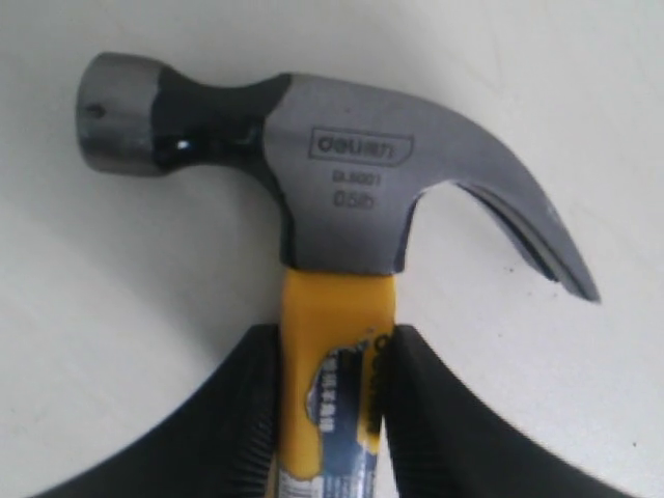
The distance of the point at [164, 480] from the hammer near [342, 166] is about 0.060 metres.
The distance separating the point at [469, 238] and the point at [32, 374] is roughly 0.111 metres.
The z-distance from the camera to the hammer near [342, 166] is 0.097 metres.
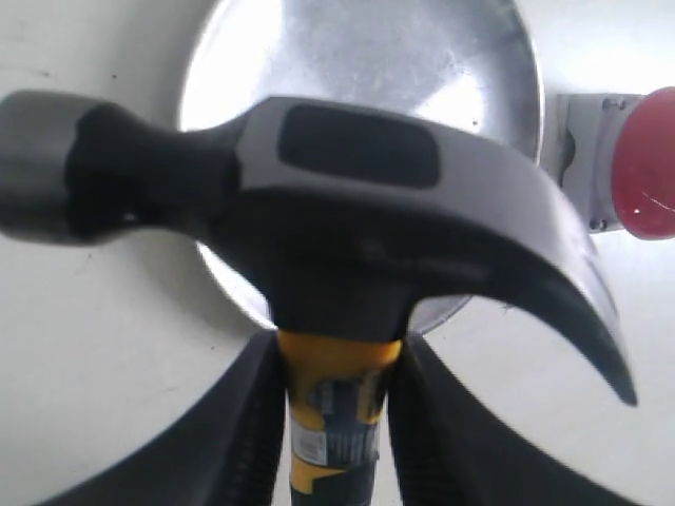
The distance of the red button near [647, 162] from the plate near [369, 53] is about 0.170 metres.
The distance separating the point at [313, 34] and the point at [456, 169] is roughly 0.169 metres.
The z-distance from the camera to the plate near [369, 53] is 0.241 metres.
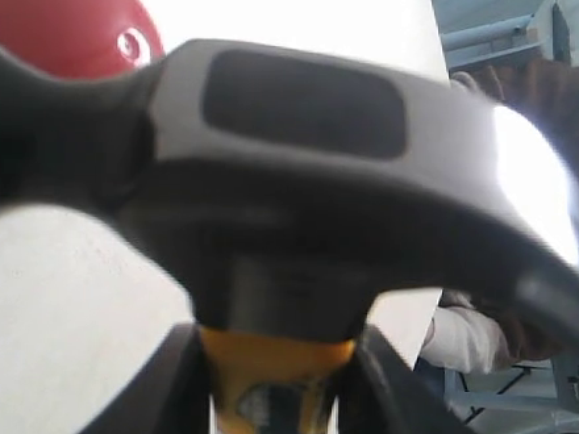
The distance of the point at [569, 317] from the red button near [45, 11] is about 0.199 metres.
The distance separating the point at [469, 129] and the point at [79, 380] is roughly 0.262 metres.
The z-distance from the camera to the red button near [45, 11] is 0.218 metres.
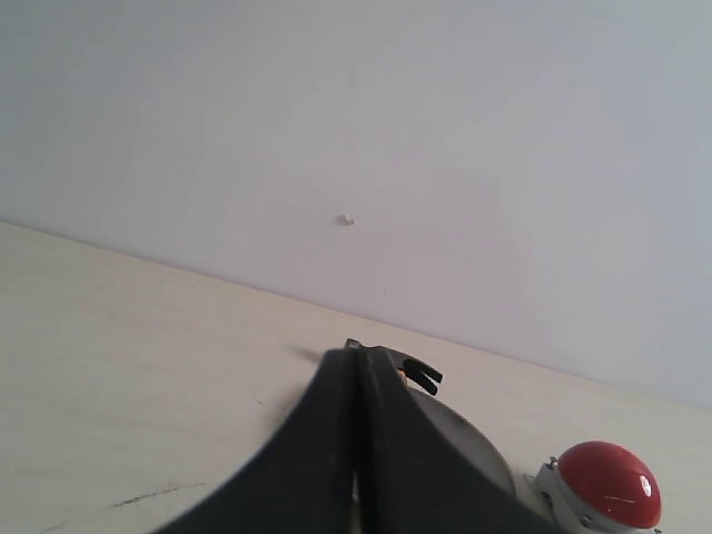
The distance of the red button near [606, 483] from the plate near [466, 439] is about 0.128 metres.
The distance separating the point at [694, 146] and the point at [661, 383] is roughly 0.387 metres.
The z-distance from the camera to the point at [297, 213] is 0.675 metres.
